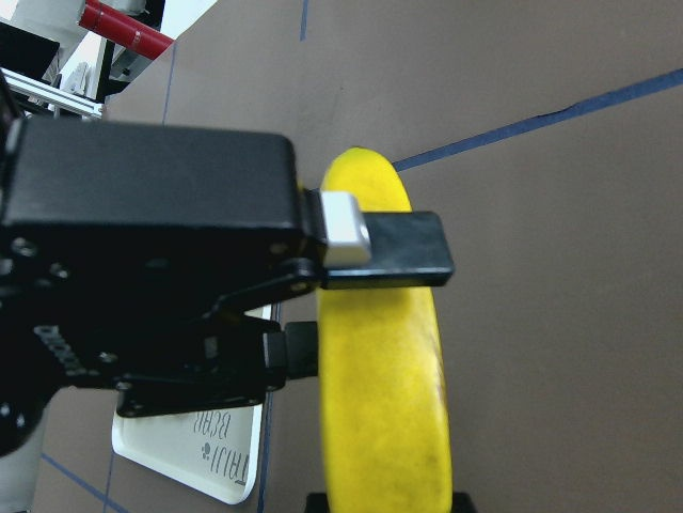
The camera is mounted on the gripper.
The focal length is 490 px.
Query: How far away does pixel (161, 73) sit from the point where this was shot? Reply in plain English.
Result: The camera sees pixel (161, 73) at a depth of 94.7 cm.
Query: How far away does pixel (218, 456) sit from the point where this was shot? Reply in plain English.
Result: The camera sees pixel (218, 456) at a depth of 55.1 cm.
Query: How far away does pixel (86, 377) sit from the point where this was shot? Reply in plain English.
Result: The camera sees pixel (86, 377) at a depth of 17.7 cm.
